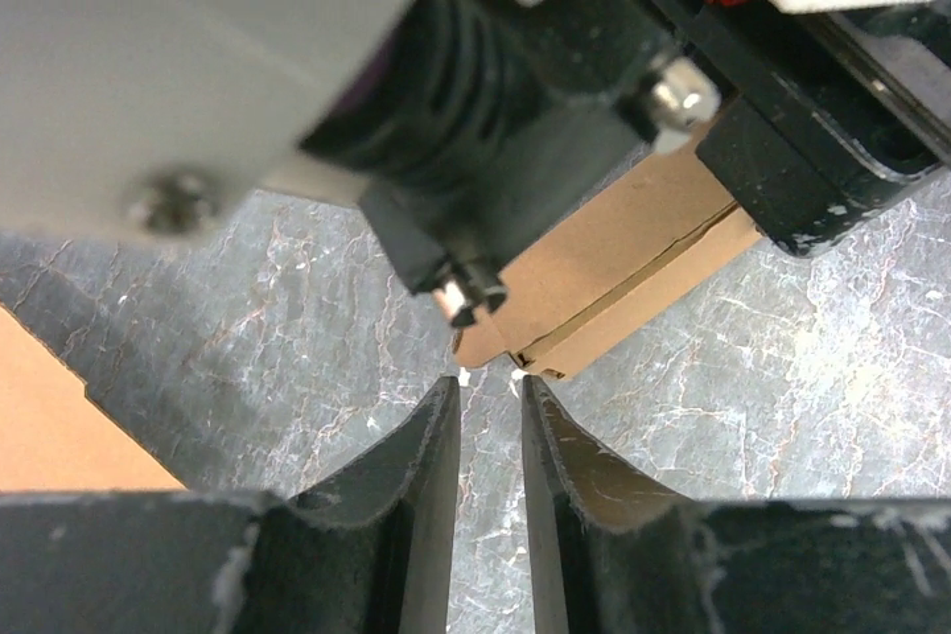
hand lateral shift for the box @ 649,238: 4.0 cm to the right
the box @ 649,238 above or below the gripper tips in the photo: above
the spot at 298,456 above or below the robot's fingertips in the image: below
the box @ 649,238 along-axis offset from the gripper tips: 2.5 cm
